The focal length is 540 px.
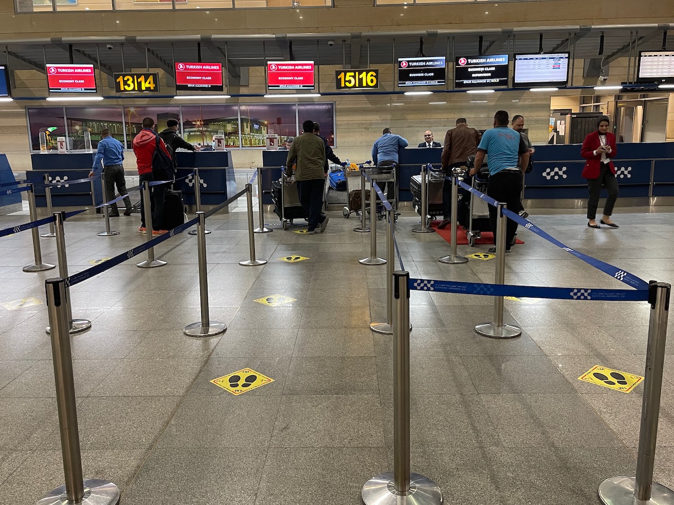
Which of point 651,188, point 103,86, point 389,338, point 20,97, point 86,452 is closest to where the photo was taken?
point 86,452

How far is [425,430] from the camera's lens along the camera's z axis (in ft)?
9.72

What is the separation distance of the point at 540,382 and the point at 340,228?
6.40m

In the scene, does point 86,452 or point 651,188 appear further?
point 651,188

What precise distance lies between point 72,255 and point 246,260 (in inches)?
106

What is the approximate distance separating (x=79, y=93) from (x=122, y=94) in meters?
1.46

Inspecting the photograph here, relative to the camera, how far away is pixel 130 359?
13.2 feet

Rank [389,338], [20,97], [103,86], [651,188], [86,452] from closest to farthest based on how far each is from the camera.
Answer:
1. [86,452]
2. [389,338]
3. [651,188]
4. [20,97]
5. [103,86]

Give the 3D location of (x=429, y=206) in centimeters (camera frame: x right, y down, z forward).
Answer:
(162, -81, 949)

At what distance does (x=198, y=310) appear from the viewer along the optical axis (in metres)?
5.19

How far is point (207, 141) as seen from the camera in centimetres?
1784

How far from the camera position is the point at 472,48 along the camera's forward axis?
1597cm

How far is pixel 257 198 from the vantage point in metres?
14.2

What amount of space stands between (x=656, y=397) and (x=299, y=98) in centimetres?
1601

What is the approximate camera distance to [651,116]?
56.7 ft

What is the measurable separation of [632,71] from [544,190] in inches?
305

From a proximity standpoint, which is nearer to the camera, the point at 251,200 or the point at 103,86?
the point at 251,200

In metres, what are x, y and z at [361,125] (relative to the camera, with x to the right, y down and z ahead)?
(0.78, -4.02, 17.14)

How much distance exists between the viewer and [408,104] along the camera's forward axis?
1682 centimetres

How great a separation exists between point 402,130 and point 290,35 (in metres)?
4.98

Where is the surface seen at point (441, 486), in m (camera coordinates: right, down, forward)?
(0.48, 1.07, 2.50)

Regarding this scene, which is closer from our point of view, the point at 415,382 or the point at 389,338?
the point at 415,382

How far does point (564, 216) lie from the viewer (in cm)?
1058
